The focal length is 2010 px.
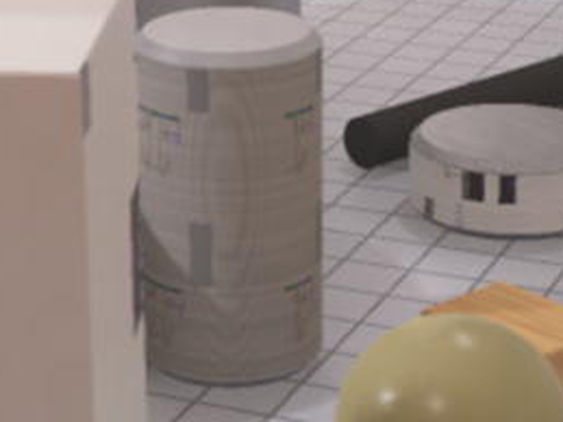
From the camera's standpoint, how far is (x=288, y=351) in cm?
70.4

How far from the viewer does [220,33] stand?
2.245 feet

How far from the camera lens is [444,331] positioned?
1.903 ft

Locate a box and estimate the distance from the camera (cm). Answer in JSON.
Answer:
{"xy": [29, 329], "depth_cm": 41.7}

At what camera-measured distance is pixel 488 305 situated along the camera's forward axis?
0.71m

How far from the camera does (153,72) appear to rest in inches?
26.47

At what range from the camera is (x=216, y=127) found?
0.67 m

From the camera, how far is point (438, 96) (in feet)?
3.08

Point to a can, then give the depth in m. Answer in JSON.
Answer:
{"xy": [231, 194], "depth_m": 0.676}
